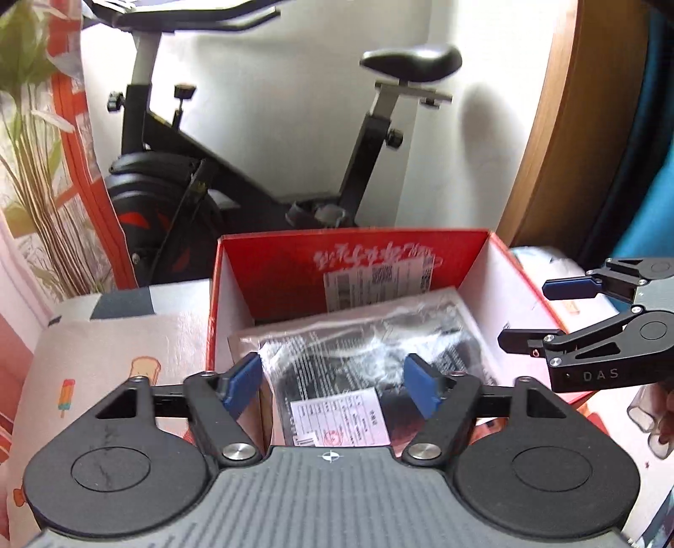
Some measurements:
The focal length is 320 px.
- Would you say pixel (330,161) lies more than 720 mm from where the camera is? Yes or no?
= Yes
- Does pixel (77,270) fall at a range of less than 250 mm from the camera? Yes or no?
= No
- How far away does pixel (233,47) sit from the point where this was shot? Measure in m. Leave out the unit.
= 0.701
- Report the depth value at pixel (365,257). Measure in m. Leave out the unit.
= 0.332
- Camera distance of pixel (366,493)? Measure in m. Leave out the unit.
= 0.046
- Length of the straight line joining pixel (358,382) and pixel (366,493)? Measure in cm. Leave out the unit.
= 21.3
